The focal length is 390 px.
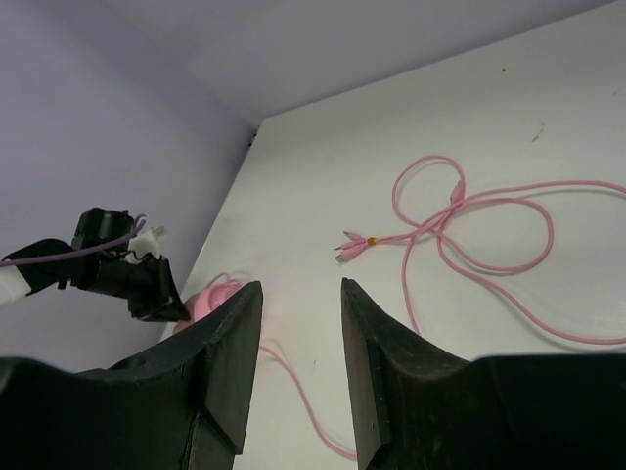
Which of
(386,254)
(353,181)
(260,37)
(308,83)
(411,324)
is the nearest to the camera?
(411,324)

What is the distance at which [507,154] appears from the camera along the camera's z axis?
1.478 feet

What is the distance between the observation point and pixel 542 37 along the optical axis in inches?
19.54

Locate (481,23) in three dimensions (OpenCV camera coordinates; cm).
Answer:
(23.8, -30.7, 54.7)

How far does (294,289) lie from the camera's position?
1.928ft

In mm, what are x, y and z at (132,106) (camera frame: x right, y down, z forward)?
(-382, -276, 804)

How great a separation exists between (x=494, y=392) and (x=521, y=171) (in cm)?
45.9

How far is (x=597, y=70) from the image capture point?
0.42 meters

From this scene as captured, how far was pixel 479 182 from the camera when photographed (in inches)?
18.03

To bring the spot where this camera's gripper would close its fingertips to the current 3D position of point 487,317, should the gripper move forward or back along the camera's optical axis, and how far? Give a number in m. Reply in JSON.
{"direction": "forward", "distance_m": 0.230}

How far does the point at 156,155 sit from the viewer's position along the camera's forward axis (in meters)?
0.84

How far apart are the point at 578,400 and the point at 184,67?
0.99m

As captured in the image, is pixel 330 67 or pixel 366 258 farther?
pixel 330 67

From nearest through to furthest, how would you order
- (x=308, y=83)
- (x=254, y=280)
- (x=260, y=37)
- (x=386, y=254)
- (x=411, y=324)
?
(x=411, y=324) → (x=386, y=254) → (x=254, y=280) → (x=260, y=37) → (x=308, y=83)

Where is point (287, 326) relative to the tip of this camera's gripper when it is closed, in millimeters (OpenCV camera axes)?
(-35, 109, 413)

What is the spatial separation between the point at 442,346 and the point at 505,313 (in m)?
0.07

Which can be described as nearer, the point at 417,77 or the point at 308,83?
the point at 417,77

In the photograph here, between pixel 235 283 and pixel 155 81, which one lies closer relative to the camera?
pixel 235 283

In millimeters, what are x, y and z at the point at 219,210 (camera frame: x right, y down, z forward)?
(-234, -68, 948)

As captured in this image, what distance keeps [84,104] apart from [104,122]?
46 millimetres

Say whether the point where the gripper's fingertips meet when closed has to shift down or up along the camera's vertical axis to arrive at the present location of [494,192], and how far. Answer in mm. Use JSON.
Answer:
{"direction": "up", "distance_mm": 71}

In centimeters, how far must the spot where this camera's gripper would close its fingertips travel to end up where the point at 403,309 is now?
32.3

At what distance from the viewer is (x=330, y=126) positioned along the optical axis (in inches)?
29.02

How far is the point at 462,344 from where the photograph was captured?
1.257 feet

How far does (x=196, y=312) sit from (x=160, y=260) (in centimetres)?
13.4

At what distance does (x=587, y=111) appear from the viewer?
0.41 m

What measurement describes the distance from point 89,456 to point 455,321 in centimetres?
40.0
